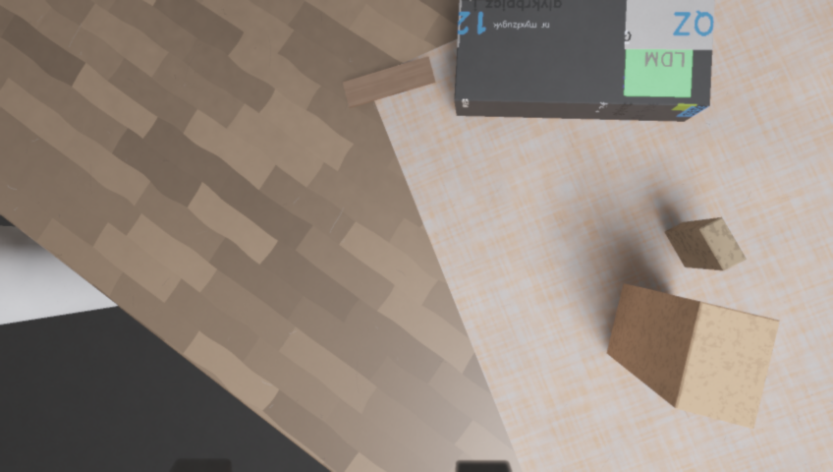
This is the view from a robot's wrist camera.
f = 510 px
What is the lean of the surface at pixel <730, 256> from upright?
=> About 90 degrees.
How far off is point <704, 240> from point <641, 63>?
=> About 11.9 cm.
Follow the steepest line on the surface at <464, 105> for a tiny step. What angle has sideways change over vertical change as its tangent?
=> About 0 degrees.
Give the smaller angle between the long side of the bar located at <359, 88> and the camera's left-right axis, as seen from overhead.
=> About 15 degrees.
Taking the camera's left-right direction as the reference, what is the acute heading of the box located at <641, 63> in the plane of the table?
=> About 3 degrees.
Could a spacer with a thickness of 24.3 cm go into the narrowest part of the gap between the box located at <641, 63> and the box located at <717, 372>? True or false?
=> False.
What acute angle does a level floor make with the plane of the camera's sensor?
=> About 7 degrees.
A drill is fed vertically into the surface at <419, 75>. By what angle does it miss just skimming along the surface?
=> About 90 degrees.
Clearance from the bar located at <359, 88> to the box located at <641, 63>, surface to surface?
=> About 1.7 cm.
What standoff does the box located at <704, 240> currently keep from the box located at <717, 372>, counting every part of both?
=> About 2.1 cm.
